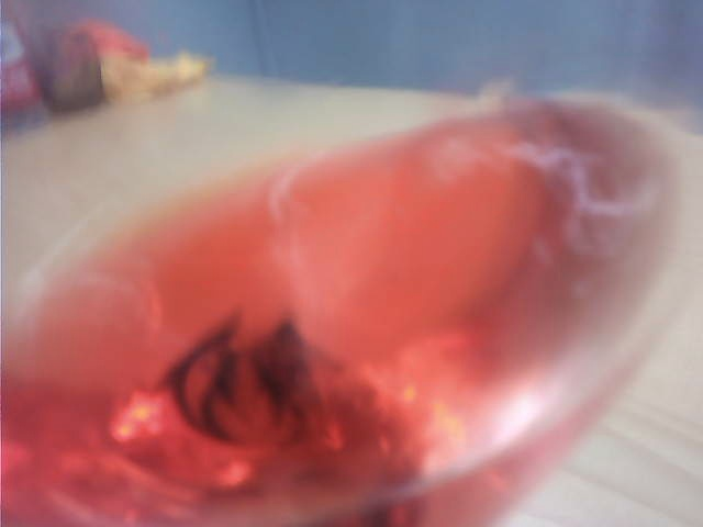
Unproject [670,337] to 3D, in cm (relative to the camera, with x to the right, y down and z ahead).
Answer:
(14.0, 3.4, 22.5)

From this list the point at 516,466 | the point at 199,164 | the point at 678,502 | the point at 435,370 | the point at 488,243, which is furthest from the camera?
the point at 199,164

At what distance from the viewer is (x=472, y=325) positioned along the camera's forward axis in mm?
250

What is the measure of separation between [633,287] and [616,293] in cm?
1.1

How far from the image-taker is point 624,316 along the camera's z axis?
0.806ft

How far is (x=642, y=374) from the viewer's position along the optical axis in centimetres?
20.8

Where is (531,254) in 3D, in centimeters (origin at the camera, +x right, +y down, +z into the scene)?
(10.5, -0.5, 30.3)

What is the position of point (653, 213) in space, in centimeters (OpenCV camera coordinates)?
(19.2, -3.2, 32.7)

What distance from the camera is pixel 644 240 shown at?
0.989 feet

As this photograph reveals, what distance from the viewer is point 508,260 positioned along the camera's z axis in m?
0.298

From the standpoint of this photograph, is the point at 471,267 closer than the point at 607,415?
No

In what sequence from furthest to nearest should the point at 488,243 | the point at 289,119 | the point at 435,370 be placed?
1. the point at 289,119
2. the point at 488,243
3. the point at 435,370

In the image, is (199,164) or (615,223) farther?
(199,164)

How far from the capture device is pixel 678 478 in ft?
0.548

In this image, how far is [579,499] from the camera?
16.6 cm

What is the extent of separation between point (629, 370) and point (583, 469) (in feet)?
0.192

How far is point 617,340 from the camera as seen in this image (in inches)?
9.12

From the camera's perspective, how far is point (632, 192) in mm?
355

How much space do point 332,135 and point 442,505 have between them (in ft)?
1.416

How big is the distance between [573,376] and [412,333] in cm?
7.5

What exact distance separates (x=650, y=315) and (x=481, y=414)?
10.6 cm
